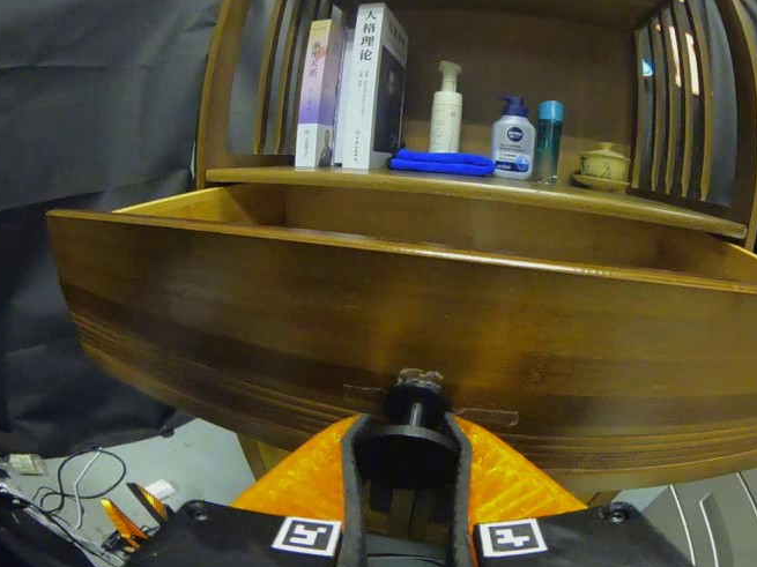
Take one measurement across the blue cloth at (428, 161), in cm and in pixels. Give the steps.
Real size ≈ 14.0 cm
Edges: (391, 159), (496, 166)
Size in the image = sqrt((496 - 391)^2 + (166 - 159)^2) = 105 px
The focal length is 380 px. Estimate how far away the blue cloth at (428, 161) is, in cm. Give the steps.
Depth = focal length * real size / size in the image = 380 * 14.0 / 105 = 50.7 cm
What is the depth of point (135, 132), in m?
0.68
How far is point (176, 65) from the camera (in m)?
0.70
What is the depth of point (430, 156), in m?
0.48
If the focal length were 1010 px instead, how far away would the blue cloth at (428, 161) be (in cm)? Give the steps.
Depth = focal length * real size / size in the image = 1010 * 14.0 / 105 = 134.7 cm
